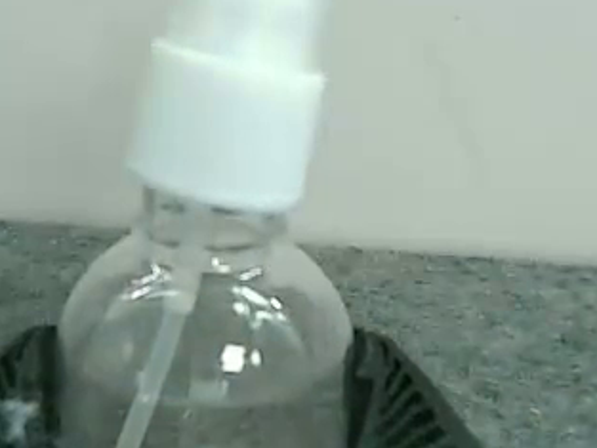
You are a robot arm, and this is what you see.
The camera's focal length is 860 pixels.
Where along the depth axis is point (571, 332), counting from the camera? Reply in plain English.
0.247 m from the camera.

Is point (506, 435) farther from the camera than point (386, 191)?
no

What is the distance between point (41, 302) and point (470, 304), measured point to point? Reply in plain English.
That's roughly 0.125 m.

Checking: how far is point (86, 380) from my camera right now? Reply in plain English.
Approximately 0.115 m.

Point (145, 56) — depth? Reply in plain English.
Roughly 0.247 m from the viewpoint.

